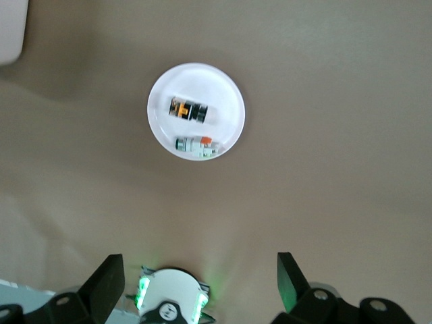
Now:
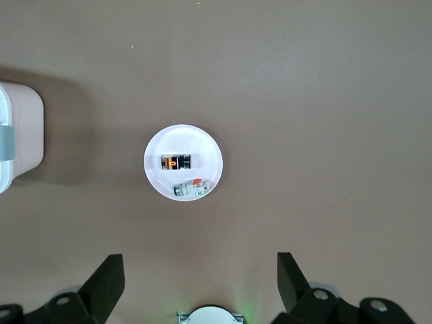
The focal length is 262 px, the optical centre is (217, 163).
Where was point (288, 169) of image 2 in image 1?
[313, 158]
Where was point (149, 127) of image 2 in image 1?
[166, 56]
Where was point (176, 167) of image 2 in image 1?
[187, 116]
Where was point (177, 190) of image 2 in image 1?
[180, 144]
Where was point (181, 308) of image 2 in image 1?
[148, 262]
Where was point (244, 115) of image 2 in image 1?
[287, 77]
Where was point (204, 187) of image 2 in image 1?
[213, 151]
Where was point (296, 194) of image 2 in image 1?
[311, 187]
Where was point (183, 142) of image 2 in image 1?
[203, 89]
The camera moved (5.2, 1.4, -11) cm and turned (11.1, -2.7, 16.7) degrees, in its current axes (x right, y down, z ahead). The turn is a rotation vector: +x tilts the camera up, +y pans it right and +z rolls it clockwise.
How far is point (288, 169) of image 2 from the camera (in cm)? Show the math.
In image 1: (313, 158)
Lens distortion: small
Corrected for the turn = (313, 158) rotated by (-11.1, 2.7, -16.7) degrees = (329, 179)
Shift in x = 329 - 288 = 41 px
Pixels from centre = 329 - 217 = 112 px
Depth = (focal length * move right - pixels from centre * move ahead) / shift = (262 * 5.2 - 112 * (-11)) / 41 = (1362.4 - (-1232)) / 41 = 2594.4 / 41 = 63.3 cm
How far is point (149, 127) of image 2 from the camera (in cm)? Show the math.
In image 1: (166, 56)
Lens distortion: small
Corrected for the turn = (166, 56) rotated by (-11.1, 2.7, -16.7) degrees = (161, 127)
Shift in x = 161 - 149 = 12 px
Pixels from centre = 161 - 217 = -56 px
Depth = (focal length * move right - pixels from centre * move ahead) / shift = (262 * 5.2 - (-56) * (-11)) / 12 = (1362.4 - 616) / 12 = 746.4 / 12 = 62.2 cm
